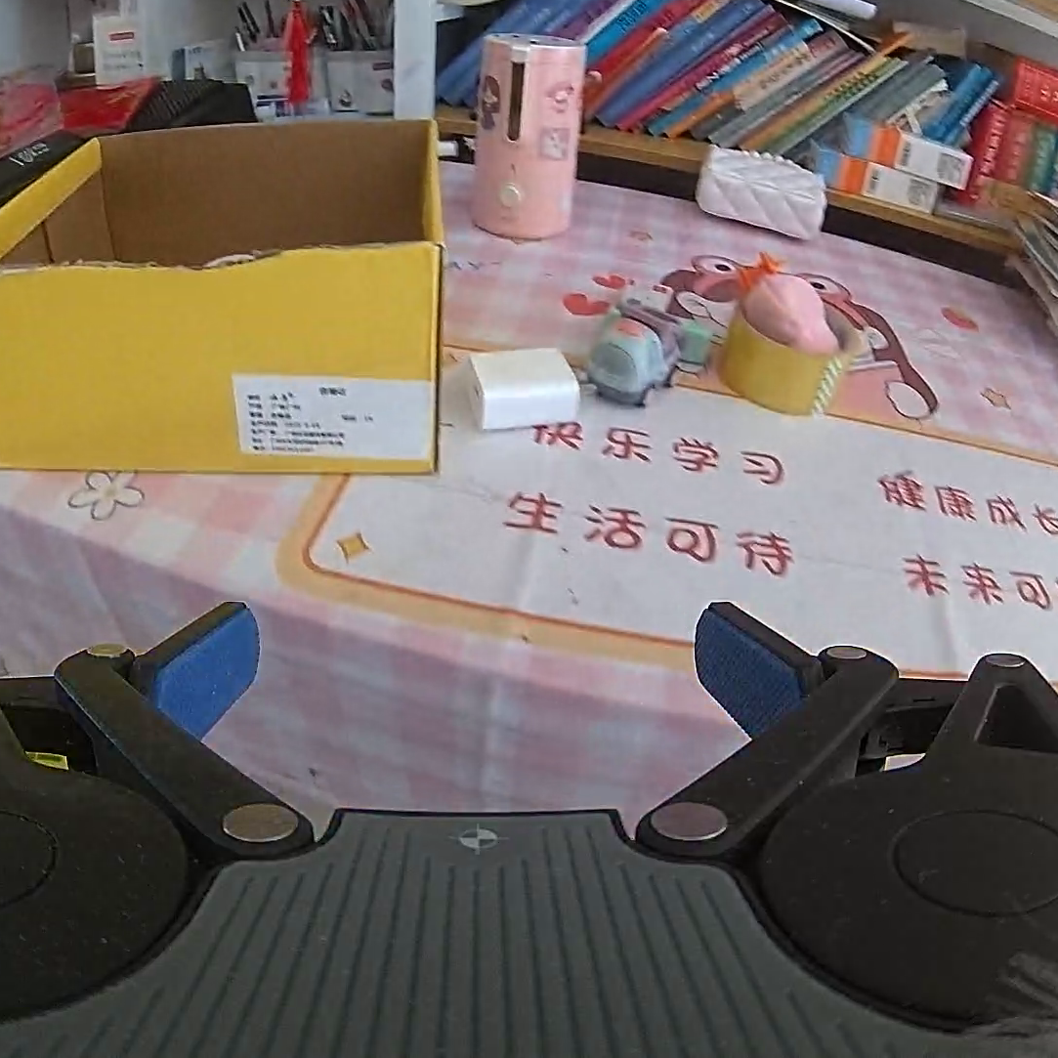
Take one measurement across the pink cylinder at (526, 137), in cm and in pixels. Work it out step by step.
Real span ≈ 8.2 cm
Endpoints: (475, 133), (579, 143)
Apparent span = √((579 - 475)² + (143 - 133)²) = 104 px
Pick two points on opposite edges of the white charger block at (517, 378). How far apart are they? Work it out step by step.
Real span ≈ 4.1 cm
Endpoints: (515, 350), (521, 427)
Apparent span = √((521 - 515)² + (427 - 350)²) = 77 px
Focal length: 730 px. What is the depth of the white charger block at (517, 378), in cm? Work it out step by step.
Depth = focal length · real span / apparent span = 730 · 4.1 / 77 = 38.9 cm
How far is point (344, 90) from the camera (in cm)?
88.4
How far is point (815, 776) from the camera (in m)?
0.06
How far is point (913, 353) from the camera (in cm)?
48.0
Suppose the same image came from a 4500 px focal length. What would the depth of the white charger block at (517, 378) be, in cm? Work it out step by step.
Depth = focal length · real span / apparent span = 4500 · 4.1 / 77 = 239.6 cm
